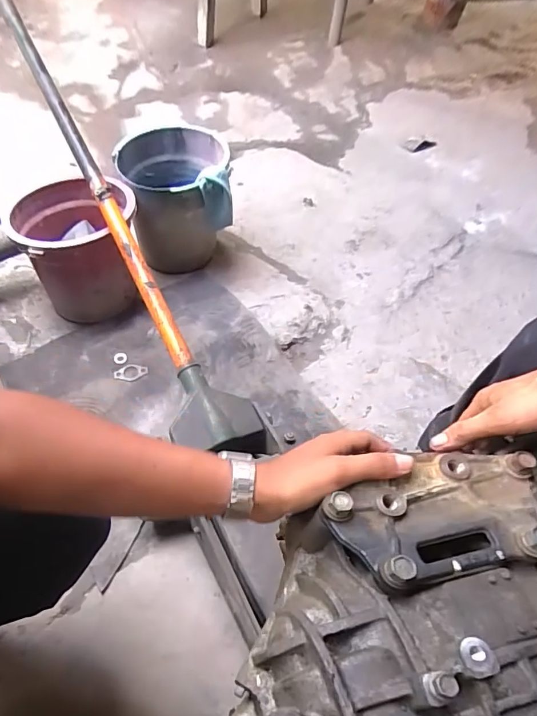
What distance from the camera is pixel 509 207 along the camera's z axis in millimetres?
1718

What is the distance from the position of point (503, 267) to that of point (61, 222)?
3.854ft

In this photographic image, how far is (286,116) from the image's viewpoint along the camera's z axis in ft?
6.56

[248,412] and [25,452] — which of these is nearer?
[25,452]

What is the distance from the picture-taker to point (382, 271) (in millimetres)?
1323

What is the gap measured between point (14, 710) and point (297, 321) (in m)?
0.94

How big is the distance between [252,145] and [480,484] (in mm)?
1682

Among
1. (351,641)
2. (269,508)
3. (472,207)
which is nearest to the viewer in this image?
(351,641)

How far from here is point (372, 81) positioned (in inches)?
90.27

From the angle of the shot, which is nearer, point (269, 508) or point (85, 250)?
point (269, 508)

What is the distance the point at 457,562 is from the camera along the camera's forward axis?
323mm

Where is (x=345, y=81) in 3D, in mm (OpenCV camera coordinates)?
(275, -1056, 2234)

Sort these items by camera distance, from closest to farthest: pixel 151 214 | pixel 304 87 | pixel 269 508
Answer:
pixel 269 508 → pixel 151 214 → pixel 304 87

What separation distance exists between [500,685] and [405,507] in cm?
13.0

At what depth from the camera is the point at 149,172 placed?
4.133 feet

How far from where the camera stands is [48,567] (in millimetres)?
410

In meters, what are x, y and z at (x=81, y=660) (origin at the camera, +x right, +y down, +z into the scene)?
(-0.293, 0.477, 0.581)

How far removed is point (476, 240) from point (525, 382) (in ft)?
3.90

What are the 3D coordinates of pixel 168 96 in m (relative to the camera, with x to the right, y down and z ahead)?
(-0.416, -0.950, 1.981)

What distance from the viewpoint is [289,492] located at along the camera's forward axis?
0.35 metres

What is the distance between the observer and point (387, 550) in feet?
1.05

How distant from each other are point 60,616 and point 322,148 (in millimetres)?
1838

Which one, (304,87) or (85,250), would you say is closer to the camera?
(85,250)
